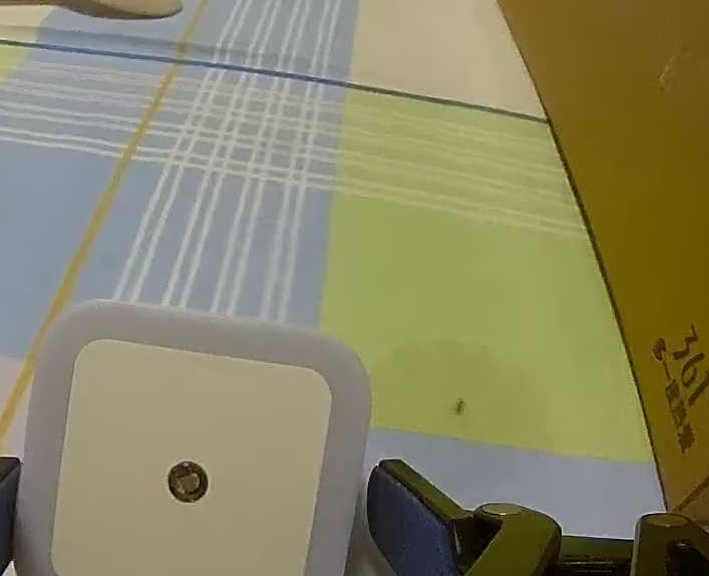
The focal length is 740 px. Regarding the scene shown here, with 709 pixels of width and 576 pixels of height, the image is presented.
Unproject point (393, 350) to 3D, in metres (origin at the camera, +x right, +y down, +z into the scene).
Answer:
(0.012, 0.018, 0.221)

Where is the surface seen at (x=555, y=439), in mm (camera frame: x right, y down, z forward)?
(59, 42, 209)

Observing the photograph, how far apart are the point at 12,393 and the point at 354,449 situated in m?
0.106

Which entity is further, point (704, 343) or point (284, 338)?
point (704, 343)

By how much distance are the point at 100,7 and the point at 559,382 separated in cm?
27.0

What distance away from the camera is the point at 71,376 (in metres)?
0.121

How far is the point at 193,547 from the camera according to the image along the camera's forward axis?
0.118m

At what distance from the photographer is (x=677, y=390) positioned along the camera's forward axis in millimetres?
202

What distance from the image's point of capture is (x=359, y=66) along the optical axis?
0.331 metres

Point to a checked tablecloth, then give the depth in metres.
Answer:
[222,222], 0.245 metres

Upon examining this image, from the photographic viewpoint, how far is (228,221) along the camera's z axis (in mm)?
246

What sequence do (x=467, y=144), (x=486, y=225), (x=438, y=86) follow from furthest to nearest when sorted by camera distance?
(x=438, y=86) > (x=467, y=144) > (x=486, y=225)

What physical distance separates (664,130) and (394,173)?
0.104 m

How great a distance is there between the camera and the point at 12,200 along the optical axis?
0.768 feet

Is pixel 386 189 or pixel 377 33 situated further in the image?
pixel 377 33

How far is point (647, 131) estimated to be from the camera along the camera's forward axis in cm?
23.1

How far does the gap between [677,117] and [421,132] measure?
0.386 feet

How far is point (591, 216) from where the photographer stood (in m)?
0.276
